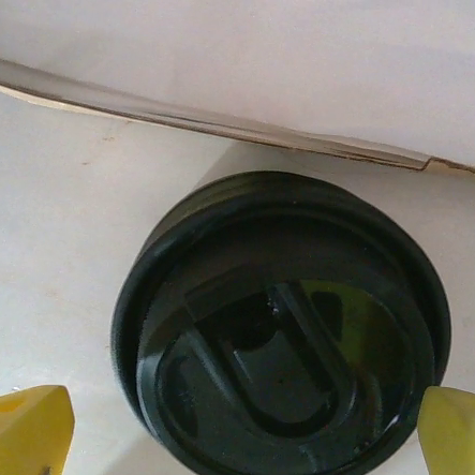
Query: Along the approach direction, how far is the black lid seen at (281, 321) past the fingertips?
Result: 1.6 centimeters
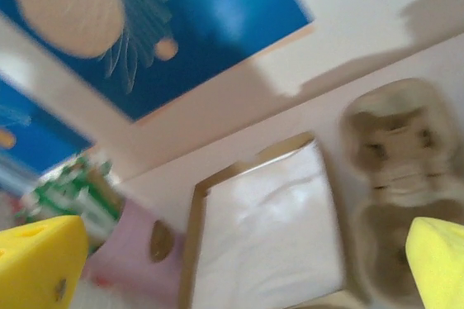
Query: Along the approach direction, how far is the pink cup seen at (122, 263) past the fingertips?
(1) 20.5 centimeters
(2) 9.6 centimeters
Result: 1
